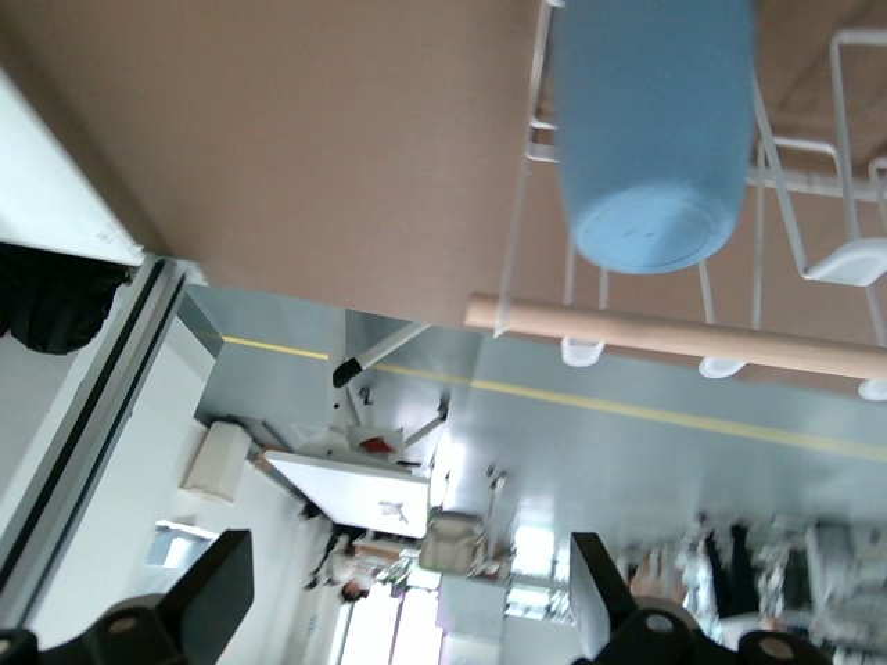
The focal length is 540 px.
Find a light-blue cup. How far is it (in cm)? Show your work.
Position in the image: (654, 130)
Opposite edges: (555, 137), (751, 137)
Size in pixels = 751 - 555 = 196 px
Real size ~ 6.9 cm
Depth = focal length * real size / size in pixels = 540 * 6.9 / 196 = 19.0 cm
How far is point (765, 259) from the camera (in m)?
0.411
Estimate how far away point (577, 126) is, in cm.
19.5
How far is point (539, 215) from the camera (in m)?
0.411
